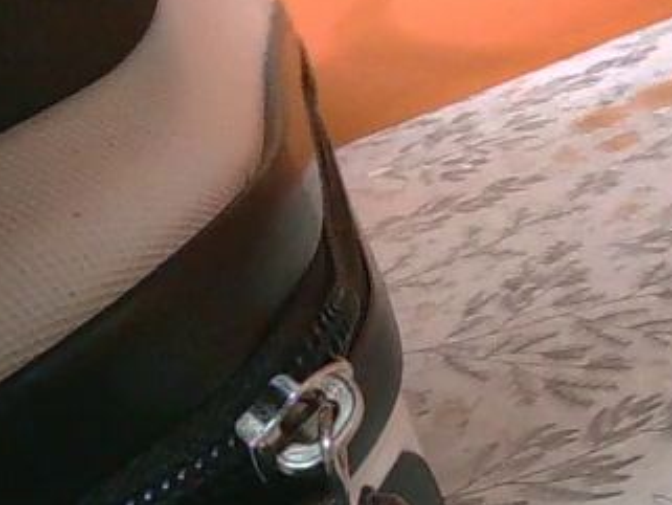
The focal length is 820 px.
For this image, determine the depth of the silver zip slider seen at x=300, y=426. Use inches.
3.7in
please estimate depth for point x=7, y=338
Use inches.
3.0in
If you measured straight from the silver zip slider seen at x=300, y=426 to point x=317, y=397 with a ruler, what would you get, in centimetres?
0.4cm
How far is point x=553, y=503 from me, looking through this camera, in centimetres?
22.2cm
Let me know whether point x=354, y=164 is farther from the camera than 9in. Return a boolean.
True
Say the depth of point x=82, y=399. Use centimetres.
8.2cm
